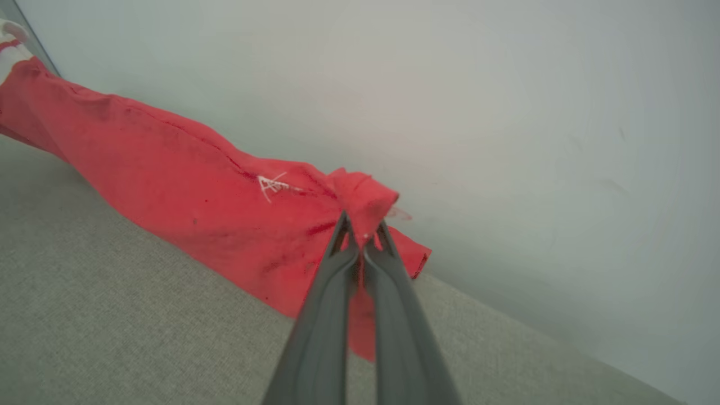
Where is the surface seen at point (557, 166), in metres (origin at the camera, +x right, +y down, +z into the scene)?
(0.206, -0.033, 0.278)

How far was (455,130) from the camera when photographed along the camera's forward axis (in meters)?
0.305

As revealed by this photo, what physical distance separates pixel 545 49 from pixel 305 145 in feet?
1.031

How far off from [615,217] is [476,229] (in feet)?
0.482

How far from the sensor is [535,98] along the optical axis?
0.824 feet

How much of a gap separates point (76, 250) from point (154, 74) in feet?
1.362

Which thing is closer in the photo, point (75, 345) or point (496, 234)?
point (75, 345)

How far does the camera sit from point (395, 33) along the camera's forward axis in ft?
0.895

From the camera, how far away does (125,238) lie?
23.0 cm

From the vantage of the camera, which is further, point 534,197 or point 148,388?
point 534,197

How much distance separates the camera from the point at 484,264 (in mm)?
404

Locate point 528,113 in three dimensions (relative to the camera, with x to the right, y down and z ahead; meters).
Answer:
(0.165, -0.083, 0.262)

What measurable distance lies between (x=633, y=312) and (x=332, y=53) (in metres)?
0.498

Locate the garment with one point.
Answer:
[197, 185]

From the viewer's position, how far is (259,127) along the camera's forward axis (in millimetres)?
448

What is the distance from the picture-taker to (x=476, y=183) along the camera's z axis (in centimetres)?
33.2

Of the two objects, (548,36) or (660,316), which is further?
(660,316)

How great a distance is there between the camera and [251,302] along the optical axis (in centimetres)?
20.9
